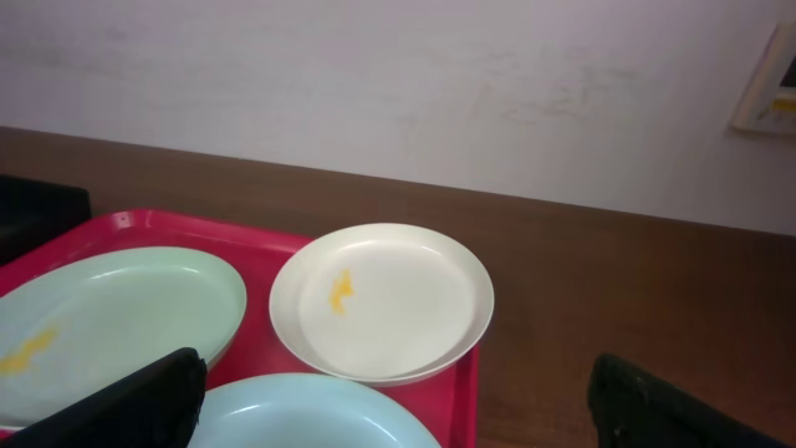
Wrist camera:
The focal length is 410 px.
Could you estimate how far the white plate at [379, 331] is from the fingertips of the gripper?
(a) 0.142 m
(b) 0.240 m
b
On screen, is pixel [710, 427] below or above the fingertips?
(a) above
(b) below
b
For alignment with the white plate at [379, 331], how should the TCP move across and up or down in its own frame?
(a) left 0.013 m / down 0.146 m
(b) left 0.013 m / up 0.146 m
a
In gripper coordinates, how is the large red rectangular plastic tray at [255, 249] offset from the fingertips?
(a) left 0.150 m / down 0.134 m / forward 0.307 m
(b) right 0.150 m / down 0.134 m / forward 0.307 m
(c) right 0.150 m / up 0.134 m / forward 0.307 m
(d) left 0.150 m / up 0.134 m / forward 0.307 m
a
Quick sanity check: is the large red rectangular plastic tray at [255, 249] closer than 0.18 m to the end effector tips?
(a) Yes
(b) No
b
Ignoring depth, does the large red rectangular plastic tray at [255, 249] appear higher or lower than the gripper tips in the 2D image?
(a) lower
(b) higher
b
